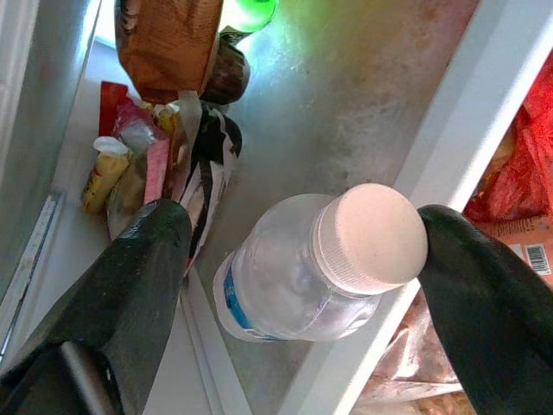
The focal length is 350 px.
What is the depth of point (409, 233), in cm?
9.1
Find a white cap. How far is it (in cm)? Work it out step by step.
Location: (369, 233)
Edge pixels: (321, 268), (417, 213)
Size in pixels = √((417 - 321)² + (268 - 213)²) = 111 px
True size ≈ 2.9 cm
Distance from the camera = focal length × true size / size in pixels = 350 × 2.9 / 111 = 9.1 cm
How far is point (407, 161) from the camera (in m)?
0.156
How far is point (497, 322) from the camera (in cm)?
6.7
